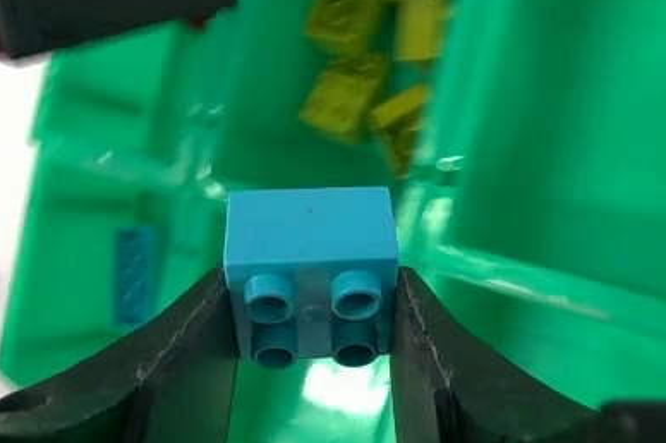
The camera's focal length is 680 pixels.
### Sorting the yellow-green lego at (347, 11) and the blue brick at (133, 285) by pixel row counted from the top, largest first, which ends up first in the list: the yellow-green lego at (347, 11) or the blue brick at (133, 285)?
the blue brick

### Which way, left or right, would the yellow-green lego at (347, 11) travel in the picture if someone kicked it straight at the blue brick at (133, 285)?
left

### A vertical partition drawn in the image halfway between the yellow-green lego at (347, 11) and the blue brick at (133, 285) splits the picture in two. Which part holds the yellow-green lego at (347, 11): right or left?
right

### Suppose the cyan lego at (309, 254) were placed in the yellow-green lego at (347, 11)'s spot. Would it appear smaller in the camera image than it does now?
yes

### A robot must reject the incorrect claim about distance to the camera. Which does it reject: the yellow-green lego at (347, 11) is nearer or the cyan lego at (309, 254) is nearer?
the yellow-green lego is nearer

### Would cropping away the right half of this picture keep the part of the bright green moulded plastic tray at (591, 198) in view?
no

